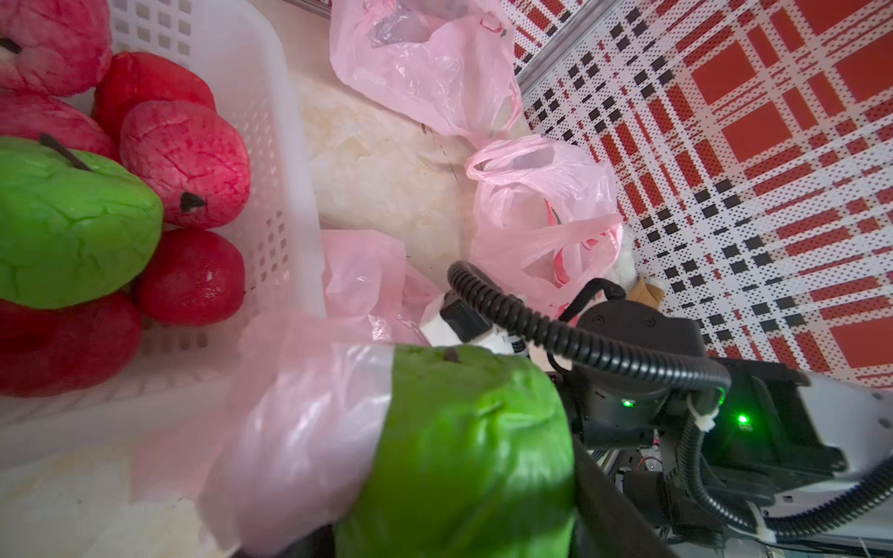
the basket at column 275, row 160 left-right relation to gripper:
Left.
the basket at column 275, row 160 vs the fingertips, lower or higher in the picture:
Higher.
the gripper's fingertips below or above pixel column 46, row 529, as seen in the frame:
Above.
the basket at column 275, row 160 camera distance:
21.4 cm.
